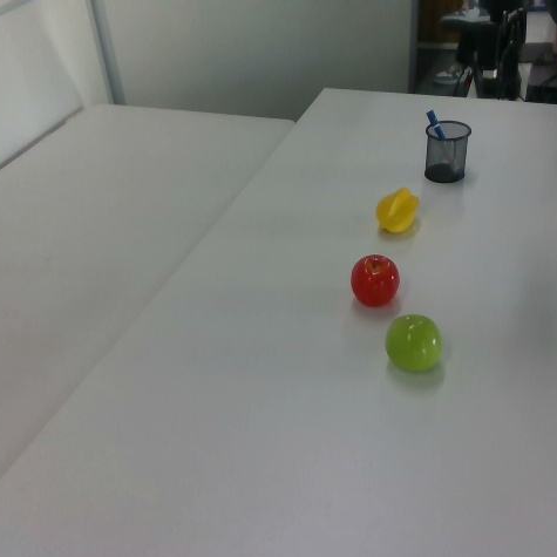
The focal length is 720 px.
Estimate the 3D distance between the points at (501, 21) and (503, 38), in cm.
2.5
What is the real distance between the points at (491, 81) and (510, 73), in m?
0.101
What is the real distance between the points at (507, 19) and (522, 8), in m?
0.024
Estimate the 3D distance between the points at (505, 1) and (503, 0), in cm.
0.4
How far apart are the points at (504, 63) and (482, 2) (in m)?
0.126
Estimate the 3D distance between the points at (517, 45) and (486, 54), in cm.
8.4
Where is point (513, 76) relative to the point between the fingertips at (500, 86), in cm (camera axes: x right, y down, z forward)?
2.8, -2.2, 2.7
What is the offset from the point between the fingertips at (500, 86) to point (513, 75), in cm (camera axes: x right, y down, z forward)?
2.8, -2.3, 2.6
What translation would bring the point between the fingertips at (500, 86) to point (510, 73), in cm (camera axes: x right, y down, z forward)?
2.4, -2.7, 2.6
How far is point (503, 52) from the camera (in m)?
1.004
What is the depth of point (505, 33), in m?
1.006
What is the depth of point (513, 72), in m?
1.096
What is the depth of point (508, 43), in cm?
100.6
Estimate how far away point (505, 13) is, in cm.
99.2
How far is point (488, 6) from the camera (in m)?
0.993
